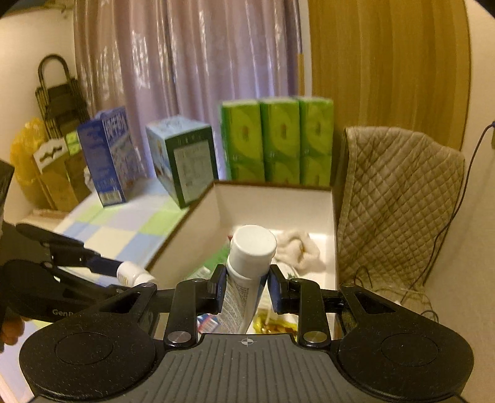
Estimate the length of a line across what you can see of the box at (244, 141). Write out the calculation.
Actual size ~ 8.5 cm
Edge pixels: (223, 143), (262, 140)
Size in pixels = sqrt((262 - 223)**2 + (143 - 140)**2) = 39 px
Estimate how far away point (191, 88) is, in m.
1.369
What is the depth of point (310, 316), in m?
0.069
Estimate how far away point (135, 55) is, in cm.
124.5
